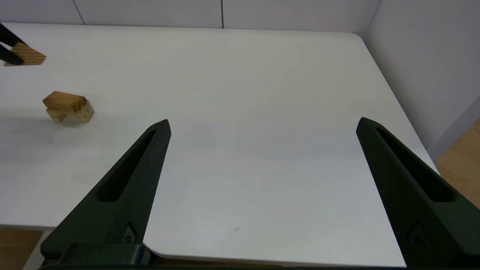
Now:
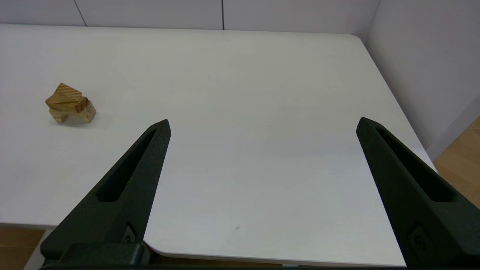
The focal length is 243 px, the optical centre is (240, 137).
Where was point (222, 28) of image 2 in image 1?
[222, 27]
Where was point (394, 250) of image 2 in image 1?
[394, 251]
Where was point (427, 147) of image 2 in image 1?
[428, 147]
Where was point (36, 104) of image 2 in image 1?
[35, 104]
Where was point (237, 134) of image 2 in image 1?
[237, 134]
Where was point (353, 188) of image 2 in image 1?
[353, 189]
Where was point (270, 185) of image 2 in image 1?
[270, 186]
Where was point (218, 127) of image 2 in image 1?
[217, 127]
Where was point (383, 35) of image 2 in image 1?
[384, 34]
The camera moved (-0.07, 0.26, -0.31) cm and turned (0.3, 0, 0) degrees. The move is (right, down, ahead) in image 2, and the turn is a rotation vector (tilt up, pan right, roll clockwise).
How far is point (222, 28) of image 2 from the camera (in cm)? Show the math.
In image 1: (222, 27)
Lens distortion: small
Corrected for the turn = (222, 27) rotated by (-0.3, 0, 0) degrees = (222, 29)
Parallax in y = 29 - 28 = 1 px, too small to triangulate
Depth by eye ~ 67.7 cm
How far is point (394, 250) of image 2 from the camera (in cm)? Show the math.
In image 1: (394, 251)
Lens distortion: small
Corrected for the turn = (394, 251) rotated by (-0.3, 0, 0) degrees = (394, 253)
Parallax in y = 253 - 250 = 3 px, too small to triangulate
Depth by eye ~ 27.6 cm
